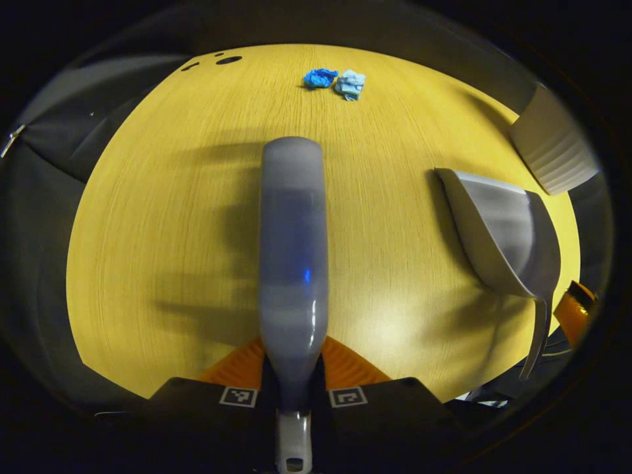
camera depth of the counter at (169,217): 5.7 in.
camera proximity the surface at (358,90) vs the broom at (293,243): The broom at (293,243).
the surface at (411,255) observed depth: 6.1 in.
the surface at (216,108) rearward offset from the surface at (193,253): 1.4 in.
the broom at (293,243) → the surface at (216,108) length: 8.3 in.
